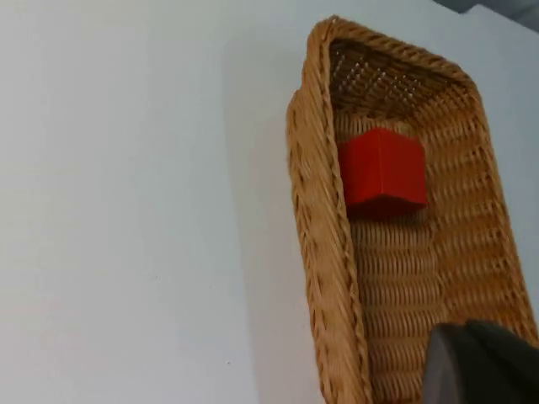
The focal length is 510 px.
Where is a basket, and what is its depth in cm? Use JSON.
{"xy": [388, 279], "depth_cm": 41.5}
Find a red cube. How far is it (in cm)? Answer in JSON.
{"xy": [382, 162], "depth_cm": 37.6}
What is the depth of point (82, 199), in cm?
30.7
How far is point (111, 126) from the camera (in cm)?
33.0
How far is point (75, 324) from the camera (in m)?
0.284
